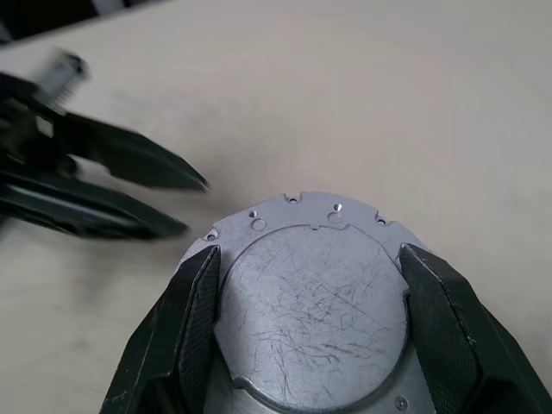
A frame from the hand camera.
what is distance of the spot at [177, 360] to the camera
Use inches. 2.5 in
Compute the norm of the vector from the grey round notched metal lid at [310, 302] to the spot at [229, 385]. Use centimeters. 2.9 cm
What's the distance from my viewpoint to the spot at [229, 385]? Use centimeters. 8.4 cm
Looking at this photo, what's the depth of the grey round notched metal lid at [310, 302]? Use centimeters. 9.4 cm
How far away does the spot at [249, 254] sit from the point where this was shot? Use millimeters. 104 mm
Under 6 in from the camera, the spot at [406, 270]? yes
